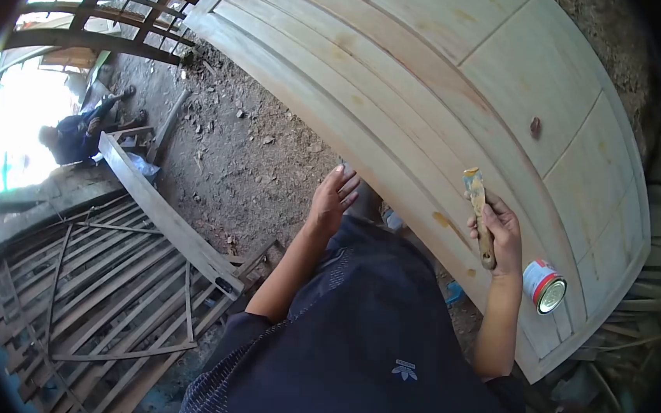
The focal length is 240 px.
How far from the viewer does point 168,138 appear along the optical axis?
1615 millimetres

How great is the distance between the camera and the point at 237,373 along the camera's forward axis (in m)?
0.18

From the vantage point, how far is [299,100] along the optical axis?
1.635ft

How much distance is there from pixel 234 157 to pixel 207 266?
751 millimetres

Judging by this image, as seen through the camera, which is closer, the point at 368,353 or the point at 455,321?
the point at 368,353

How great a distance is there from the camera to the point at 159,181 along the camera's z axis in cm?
178.0

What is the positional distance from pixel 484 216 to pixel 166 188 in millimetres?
2335

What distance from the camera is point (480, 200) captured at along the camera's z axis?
1.057 feet

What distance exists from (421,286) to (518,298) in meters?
0.18

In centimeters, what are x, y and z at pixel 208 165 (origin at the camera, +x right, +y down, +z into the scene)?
(-90.1, -30.8, 159.2)

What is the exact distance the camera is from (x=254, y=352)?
0.21m

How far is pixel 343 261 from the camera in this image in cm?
43.1

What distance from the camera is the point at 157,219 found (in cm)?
116.4

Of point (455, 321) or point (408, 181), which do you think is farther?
point (455, 321)

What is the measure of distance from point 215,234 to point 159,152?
0.92m

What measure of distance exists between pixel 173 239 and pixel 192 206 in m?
0.60

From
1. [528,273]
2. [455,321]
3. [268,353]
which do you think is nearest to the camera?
[268,353]

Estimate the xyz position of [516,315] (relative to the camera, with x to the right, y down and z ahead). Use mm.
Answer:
(313, 179, 278)

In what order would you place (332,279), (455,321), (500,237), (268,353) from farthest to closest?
(455,321)
(332,279)
(500,237)
(268,353)

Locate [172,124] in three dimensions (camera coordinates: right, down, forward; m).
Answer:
(-1.305, -0.693, 1.586)

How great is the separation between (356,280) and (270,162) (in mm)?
1256

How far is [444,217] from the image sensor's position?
19.20 inches

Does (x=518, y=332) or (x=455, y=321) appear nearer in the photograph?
(x=518, y=332)
